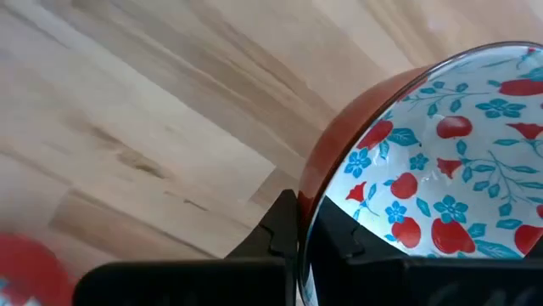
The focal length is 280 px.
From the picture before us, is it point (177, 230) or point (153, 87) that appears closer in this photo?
point (153, 87)

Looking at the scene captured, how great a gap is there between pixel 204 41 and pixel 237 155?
0.232ft

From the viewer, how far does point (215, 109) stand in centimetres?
16.9

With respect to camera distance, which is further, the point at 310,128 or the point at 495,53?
the point at 310,128

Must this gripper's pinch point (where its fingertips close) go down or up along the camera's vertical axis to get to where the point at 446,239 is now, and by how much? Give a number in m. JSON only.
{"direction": "down", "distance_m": 0.023}

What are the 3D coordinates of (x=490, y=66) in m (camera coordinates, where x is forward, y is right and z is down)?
(0.094, 0.074, -0.030)

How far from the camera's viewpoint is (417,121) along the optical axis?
0.123m

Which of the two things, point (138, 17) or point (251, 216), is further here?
point (251, 216)

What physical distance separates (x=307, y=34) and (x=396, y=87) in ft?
0.303

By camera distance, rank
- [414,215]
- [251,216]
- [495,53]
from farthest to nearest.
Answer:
1. [251,216]
2. [414,215]
3. [495,53]

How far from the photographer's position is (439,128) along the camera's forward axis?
0.412ft

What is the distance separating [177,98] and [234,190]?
7.1 cm

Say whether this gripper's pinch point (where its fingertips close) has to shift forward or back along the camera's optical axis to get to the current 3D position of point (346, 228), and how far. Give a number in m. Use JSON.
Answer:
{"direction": "back", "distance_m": 0.037}

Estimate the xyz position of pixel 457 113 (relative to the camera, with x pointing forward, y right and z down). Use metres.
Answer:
(0.120, 0.079, -0.018)

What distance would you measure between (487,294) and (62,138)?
8.31 inches

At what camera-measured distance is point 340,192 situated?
0.121 m

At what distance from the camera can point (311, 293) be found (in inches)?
3.34

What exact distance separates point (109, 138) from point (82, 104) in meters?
0.024

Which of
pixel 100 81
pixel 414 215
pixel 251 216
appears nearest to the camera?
pixel 414 215

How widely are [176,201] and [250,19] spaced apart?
0.127 meters

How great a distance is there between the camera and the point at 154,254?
0.680ft

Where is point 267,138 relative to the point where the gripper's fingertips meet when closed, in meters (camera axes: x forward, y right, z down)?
(0.069, -0.016, -0.028)

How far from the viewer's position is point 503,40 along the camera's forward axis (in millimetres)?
163

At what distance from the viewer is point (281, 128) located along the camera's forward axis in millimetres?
176

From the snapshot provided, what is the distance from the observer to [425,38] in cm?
16.0

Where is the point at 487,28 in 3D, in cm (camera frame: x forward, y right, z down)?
(16.0, 12.4, -7.4)

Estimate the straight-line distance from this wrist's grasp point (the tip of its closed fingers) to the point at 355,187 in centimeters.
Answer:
3.1
